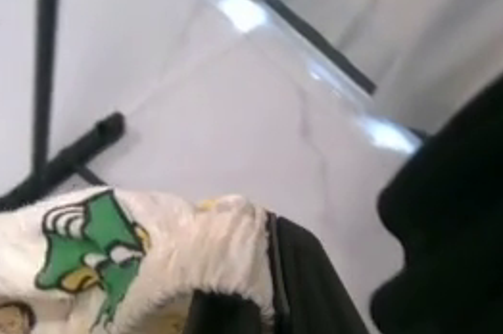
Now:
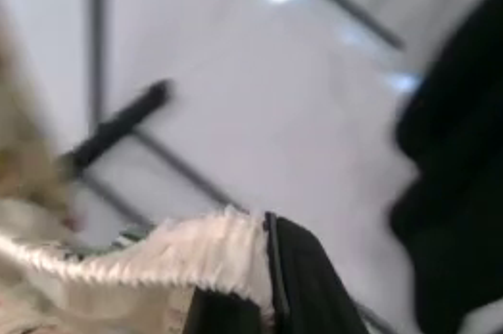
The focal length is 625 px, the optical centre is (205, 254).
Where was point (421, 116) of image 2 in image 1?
[421, 196]
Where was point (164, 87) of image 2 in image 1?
[114, 122]
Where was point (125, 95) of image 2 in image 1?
[72, 131]
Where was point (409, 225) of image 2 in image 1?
[403, 319]
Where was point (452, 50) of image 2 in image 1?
[467, 131]
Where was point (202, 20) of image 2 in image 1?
[160, 45]
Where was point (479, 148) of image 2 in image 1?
out of view
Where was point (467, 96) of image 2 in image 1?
[484, 187]
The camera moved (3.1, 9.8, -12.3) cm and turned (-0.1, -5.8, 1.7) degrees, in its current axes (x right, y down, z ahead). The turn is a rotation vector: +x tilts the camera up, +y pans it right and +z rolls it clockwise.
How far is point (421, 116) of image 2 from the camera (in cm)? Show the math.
Same point in image 1: (421, 196)
Lens distortion: small
With the camera's turn undone = (421, 196) rotated by (0.1, 5.8, -1.7) degrees = (493, 185)
Disparity in x = 493 - 421 = 72 px
Pixels from centre = 493 - 205 = 288 px
Depth = (focal length * move right - pixels from centre * move ahead) / disparity = (625 * 3.1 - 288 * (-12.3)) / 72 = (1937.5 - (-3542.4)) / 72 = 5479.9 / 72 = 76.1 cm
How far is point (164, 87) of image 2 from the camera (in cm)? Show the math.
Same point in image 1: (114, 122)
Lens distortion: small
With the camera's turn undone = (114, 122) rotated by (0.1, 5.8, -1.7) degrees = (174, 124)
Disparity in y = 124 - 87 = 37 px
Pixels from centre = 124 - 254 = -130 px
Depth = (focal length * move down - pixels from centre * move ahead) / disparity = (625 * 9.8 - (-130) * (-12.3)) / 37 = (6125 - 1599) / 37 = 4526 / 37 = 122.3 cm
